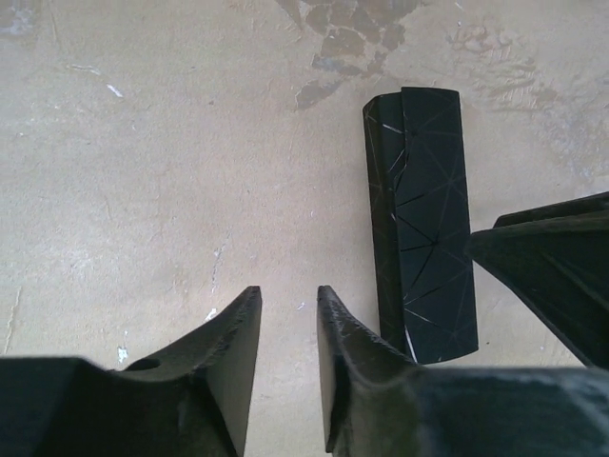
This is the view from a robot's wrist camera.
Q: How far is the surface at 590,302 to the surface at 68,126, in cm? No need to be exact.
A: About 26 cm, straight-line.
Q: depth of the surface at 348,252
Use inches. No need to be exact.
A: The depth is 10 in.
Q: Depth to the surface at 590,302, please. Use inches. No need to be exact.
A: About 5 in from the camera.
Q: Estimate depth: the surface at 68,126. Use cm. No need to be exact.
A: I'd estimate 20 cm.
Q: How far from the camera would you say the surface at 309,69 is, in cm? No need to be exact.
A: The camera is 23 cm from the surface at 309,69.
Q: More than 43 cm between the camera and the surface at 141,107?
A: nope
